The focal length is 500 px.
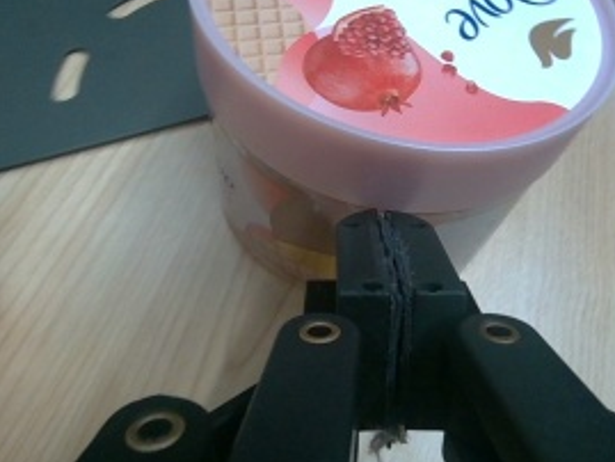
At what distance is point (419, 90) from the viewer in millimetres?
83

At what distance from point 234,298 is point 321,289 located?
0.060 metres

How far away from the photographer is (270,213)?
0.114 metres

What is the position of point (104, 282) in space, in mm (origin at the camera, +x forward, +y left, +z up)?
(143, 57, -15)

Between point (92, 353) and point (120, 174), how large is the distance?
5.8 cm

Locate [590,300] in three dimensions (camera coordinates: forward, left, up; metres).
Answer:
(0.151, -0.090, -0.022)

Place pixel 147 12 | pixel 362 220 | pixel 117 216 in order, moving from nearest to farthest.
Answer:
pixel 362 220
pixel 117 216
pixel 147 12

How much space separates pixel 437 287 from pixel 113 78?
0.492 ft

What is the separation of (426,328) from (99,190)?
12.0 cm

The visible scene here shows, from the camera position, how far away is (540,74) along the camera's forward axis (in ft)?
0.272

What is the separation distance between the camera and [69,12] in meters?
0.196

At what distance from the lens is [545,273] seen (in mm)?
155

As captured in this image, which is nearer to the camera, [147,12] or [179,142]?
[179,142]

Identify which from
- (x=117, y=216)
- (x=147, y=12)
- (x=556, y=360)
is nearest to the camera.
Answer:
(x=556, y=360)

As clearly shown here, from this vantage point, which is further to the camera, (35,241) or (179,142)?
(179,142)

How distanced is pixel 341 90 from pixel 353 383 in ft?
0.159

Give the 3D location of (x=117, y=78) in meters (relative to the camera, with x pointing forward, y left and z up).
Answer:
(0.181, 0.067, 0.054)

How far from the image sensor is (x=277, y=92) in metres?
0.080

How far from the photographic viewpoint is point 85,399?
127 mm

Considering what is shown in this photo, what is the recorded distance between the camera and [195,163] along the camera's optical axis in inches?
6.56

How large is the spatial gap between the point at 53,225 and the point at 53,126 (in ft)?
0.123

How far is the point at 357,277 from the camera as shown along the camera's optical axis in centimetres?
8.1

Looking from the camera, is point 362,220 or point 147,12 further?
point 147,12
